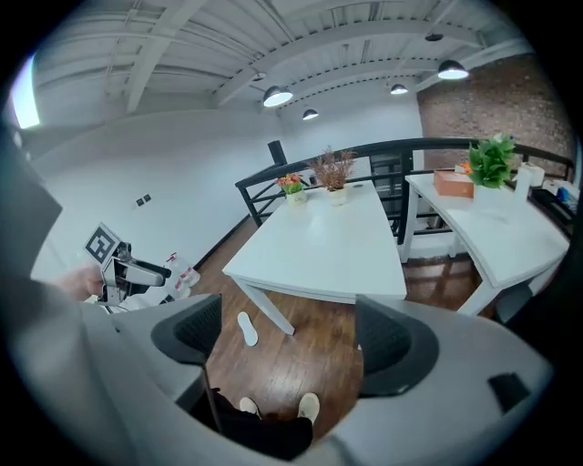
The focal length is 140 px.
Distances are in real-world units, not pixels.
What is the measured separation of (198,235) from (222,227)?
1.980ft

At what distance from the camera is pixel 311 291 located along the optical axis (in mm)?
375

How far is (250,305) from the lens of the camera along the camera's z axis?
129.3 cm

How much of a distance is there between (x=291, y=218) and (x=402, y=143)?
100.2cm

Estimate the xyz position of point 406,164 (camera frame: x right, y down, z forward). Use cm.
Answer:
(89.4, -51.3, 80.5)

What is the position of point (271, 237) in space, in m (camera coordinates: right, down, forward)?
(-0.095, 0.030, 0.684)

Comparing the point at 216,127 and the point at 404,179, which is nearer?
the point at 404,179

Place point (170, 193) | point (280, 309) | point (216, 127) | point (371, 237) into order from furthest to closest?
point (216, 127) → point (170, 193) → point (280, 309) → point (371, 237)

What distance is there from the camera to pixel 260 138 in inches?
157.87

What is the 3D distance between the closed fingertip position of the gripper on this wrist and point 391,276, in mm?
347

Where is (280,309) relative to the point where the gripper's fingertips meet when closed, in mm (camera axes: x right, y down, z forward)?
(-83, 674, 1059)

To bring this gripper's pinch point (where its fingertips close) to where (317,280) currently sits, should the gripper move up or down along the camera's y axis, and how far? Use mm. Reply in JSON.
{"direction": "down", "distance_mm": 93}

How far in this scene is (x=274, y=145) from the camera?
2.090m

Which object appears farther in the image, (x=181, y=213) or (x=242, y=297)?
(x=181, y=213)

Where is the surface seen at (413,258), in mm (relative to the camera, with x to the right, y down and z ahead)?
(1252, 283, 1111)

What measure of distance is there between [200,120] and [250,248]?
3.372 m

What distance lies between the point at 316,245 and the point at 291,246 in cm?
11.1

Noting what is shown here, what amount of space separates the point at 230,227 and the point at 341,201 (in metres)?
2.876

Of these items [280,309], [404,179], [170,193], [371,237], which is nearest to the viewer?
[371,237]

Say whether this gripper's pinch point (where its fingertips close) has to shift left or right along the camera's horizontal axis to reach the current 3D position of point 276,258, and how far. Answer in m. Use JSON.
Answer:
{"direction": "left", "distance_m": 0.046}

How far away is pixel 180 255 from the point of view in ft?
6.624

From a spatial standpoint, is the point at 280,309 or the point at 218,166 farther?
the point at 218,166

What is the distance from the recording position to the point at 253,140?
145.55 inches

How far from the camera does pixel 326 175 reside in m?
0.629

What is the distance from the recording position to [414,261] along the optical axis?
3.546 ft

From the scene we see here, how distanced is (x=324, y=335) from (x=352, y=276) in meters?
0.832

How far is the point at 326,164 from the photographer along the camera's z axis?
62.7cm
